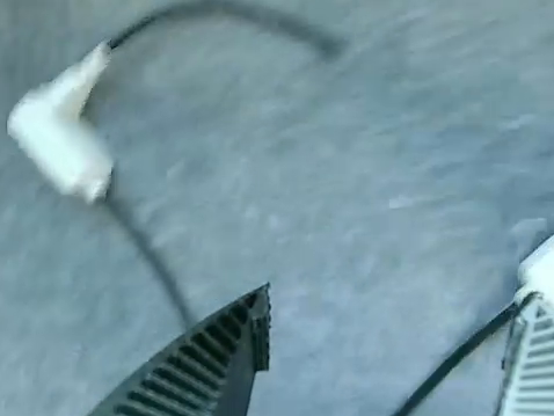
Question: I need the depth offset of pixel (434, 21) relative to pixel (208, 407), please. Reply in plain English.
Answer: That's about 0.146 meters.

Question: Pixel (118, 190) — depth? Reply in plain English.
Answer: Depth: 0.293 meters.

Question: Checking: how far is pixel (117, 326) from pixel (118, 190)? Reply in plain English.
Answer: Approximately 0.078 meters.

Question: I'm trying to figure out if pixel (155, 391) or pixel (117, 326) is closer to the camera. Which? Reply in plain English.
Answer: It looks like pixel (155, 391) is nearer.

